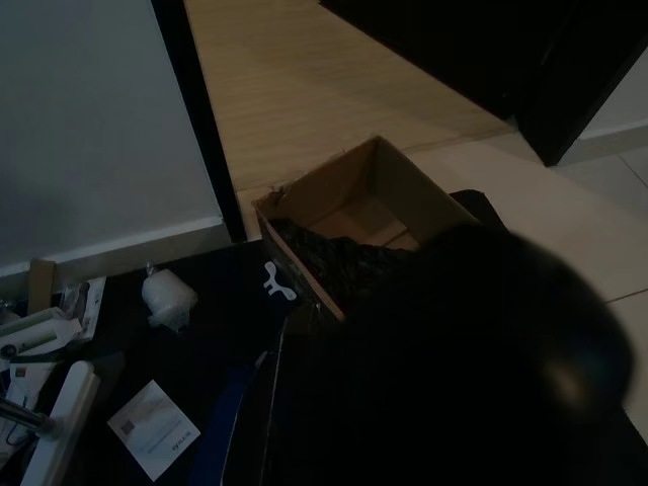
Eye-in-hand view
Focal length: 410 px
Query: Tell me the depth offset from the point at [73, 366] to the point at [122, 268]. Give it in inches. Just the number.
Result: 5.2
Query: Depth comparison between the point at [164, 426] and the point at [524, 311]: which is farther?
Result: point at [164, 426]
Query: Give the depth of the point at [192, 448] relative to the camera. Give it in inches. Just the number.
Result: 22.4
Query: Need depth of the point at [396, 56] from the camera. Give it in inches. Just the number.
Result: 41.9
